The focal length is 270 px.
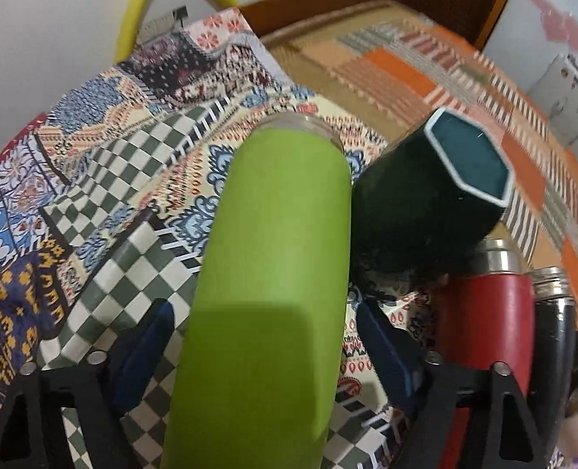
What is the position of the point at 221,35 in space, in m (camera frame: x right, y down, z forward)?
(-0.117, -0.378, 0.392)

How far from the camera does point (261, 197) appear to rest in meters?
0.097

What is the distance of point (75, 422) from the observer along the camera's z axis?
0.094m

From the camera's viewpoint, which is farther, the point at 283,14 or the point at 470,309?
the point at 283,14

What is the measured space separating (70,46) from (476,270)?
1130mm

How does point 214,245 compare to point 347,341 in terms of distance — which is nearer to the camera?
point 214,245

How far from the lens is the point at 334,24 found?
22.76 inches

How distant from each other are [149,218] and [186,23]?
3.860 ft

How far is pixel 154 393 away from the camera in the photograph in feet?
0.378

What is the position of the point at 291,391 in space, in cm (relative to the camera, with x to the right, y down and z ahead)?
(0.2, 4.6, 6.9)

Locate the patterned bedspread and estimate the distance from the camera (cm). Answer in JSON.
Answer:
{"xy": [108, 190], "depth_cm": 18.3}

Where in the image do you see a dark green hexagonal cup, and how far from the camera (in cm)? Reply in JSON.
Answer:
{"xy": [433, 190], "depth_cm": 8.2}

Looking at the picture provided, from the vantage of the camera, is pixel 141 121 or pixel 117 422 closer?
pixel 117 422

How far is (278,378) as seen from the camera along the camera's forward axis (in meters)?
0.070

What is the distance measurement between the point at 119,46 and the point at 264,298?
3.635 feet

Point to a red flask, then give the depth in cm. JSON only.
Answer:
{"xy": [485, 320], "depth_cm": 9.3}

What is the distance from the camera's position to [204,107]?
0.206m

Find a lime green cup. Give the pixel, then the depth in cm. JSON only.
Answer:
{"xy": [272, 277], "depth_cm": 8.4}

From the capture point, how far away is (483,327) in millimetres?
92

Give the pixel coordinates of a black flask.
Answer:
(554, 337)

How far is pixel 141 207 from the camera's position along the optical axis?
140 millimetres

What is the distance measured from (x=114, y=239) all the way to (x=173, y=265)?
38 millimetres
